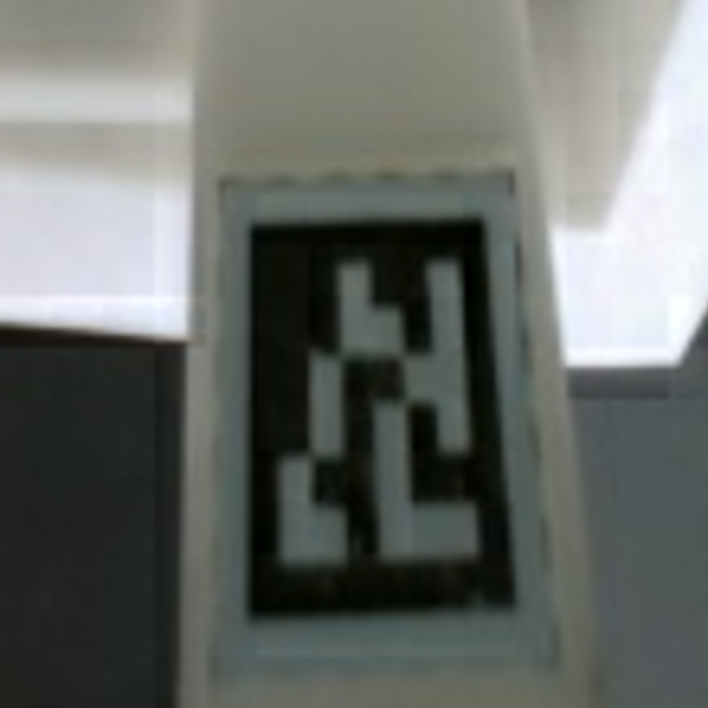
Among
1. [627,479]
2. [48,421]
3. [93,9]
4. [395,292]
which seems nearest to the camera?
[395,292]

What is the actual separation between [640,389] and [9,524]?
0.140 metres

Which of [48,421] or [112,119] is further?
[48,421]

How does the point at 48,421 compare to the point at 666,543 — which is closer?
the point at 48,421

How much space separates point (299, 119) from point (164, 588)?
177 mm

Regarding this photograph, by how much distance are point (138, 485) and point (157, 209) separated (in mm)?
98

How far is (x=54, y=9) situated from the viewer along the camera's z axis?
12.9 centimetres

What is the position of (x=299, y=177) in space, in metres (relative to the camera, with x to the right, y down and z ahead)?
(-0.004, -0.008, 0.079)

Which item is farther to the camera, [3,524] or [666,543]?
[666,543]

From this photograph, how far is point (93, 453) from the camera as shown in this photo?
218mm

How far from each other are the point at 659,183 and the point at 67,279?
8.1 cm

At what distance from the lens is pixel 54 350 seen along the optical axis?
200 mm

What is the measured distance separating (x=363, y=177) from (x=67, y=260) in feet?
0.232

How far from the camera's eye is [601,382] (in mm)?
216

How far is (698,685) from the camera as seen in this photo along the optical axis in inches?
11.43

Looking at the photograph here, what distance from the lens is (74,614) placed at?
25.2 centimetres

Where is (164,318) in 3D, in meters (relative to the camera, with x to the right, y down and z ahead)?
(-0.027, -0.003, 0.146)

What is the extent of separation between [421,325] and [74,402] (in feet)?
0.480

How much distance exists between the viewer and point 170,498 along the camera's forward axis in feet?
0.750

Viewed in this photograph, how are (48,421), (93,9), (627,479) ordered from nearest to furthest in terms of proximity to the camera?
(93,9) < (48,421) < (627,479)

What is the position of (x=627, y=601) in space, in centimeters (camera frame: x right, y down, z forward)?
(7.0, 3.5, 26.3)

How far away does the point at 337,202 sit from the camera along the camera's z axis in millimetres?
79

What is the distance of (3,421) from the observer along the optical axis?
0.210 m
